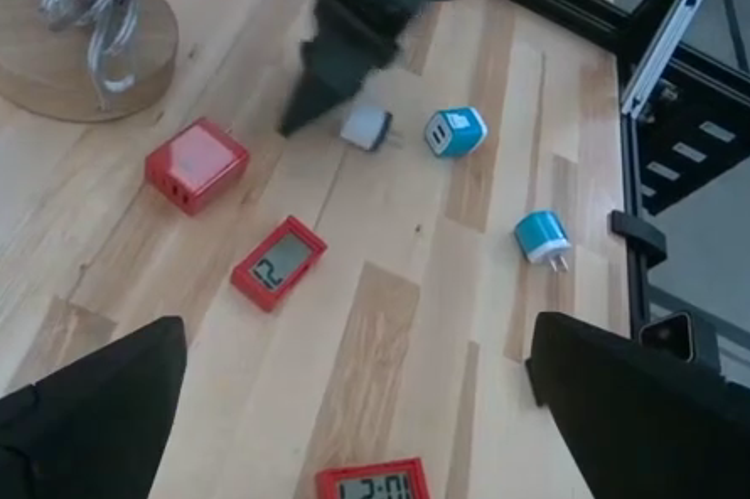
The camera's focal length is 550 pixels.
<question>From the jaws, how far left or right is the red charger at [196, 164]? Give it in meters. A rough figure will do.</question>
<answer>left by 0.09</answer>
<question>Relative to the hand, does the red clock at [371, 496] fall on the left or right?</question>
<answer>right</answer>
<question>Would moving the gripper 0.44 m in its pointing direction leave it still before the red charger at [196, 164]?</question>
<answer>no</answer>
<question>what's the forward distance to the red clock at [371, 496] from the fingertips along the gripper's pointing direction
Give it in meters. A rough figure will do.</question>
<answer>0.15</answer>
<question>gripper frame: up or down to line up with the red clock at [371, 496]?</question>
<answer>down</answer>
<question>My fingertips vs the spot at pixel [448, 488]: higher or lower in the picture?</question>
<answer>higher</answer>
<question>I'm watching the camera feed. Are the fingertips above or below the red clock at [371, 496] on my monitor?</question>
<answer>above</answer>
